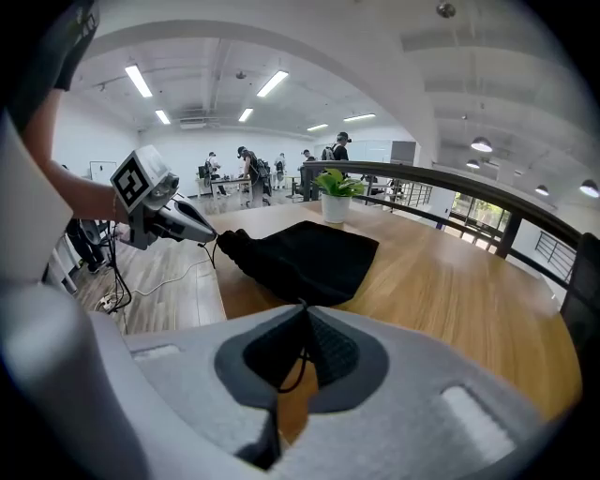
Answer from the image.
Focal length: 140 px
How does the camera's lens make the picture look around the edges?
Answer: Curved like a fisheye, with dark corners
From the camera, how far is the spot at (x=296, y=227)?
Answer: The range from the camera to the spot at (x=296, y=227) is 421 mm.
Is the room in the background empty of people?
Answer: No, several people can be seen in the background.
Tell me if the spot at (x=364, y=108) is farther away than the spot at (x=174, y=282).
Answer: Yes.
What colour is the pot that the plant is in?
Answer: White
quick check: the spot at (x=344, y=167) or the spot at (x=244, y=225) closer to cam?
Answer: When the spot at (x=344, y=167) and the spot at (x=244, y=225) are compared by distance to the camera, the closer is the spot at (x=244, y=225).
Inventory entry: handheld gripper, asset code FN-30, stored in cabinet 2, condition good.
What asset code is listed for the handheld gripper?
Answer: The handheld gripper's asset code is FN-30.
Determine whether the bag located at (x=309, y=252) is positioned farther from the camera than the spot at (x=420, y=149).
Answer: No.
